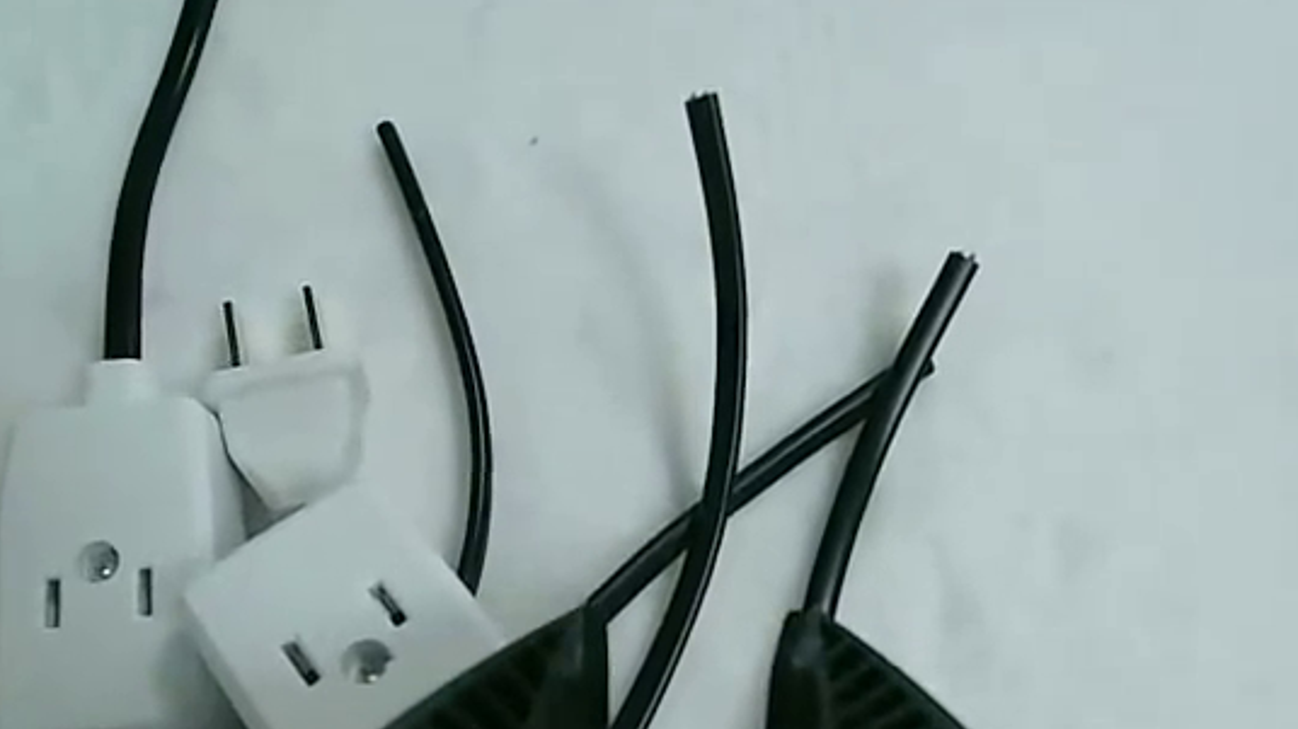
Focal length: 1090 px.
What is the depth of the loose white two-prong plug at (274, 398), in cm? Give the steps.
Actual span ≈ 2.2 cm
Opposite edges: (222, 425), (354, 359)
Span in the image = √((354 − 222)² + (425 − 359)²) = 148 px
Depth = focal length × actual span / span in the image = 1090 × 2.2 / 148 = 16.2 cm
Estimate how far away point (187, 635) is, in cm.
14.9
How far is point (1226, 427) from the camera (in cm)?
19.1
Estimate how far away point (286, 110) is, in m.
0.196
